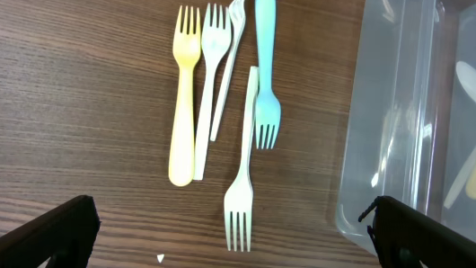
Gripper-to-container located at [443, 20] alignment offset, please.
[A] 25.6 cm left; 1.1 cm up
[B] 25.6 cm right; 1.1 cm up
B

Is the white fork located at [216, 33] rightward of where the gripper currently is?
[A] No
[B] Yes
A

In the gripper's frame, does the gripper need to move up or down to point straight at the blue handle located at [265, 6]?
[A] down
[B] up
B

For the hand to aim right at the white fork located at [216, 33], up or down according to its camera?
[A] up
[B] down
A

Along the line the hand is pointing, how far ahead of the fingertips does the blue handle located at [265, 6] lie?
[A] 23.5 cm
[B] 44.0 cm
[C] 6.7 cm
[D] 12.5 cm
A

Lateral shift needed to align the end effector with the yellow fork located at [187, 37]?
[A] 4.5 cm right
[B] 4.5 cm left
B

